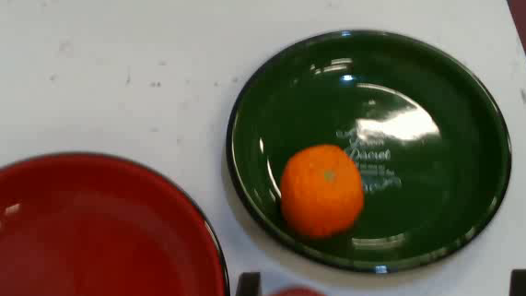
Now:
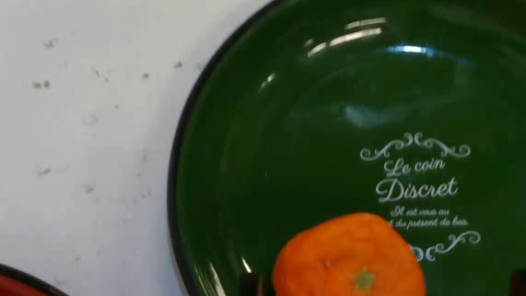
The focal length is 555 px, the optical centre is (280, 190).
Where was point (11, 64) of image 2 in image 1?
[139, 72]
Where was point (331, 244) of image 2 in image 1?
[313, 158]
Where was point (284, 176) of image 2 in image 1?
[291, 140]
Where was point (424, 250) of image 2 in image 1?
[368, 185]
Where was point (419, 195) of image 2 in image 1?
[368, 156]
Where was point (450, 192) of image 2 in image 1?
[386, 156]
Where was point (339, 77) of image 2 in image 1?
[327, 92]
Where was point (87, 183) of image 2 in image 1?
[178, 138]
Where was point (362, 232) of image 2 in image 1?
[330, 154]
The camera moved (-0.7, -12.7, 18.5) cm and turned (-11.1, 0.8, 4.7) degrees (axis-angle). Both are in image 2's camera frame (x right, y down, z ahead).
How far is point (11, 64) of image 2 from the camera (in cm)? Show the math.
Same point in image 1: (139, 72)
Lens distortion: small
With the camera's turn undone = (139, 72) rotated by (11.1, -0.8, -4.7) degrees = (107, -34)
Shift in y = -34 - 64 = -98 px
Pixels from centre = -34 - 190 = -224 px
Depth = (focal length * move down - pixels from centre * move ahead) / shift = (555 * (-12.7) - (-224) * 18.5) / (-98) = (-7048.5 - (-4144)) / (-98) = -2904.5 / (-98) = 29.6 cm
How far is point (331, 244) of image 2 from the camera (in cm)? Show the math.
Same point in image 1: (313, 158)
Lens distortion: small
With the camera's turn undone = (313, 158) rotated by (11.1, -0.8, -4.7) degrees = (299, 45)
Shift in y = 45 - 244 = -199 px
Pixels from centre = 45 - 190 = -145 px
Depth = (focal length * move down - pixels from centre * move ahead) / shift = (555 * (-12.7) - (-145) * 18.5) / (-199) = (-7048.5 - (-2682.5)) / (-199) = -4366 / (-199) = 21.9 cm
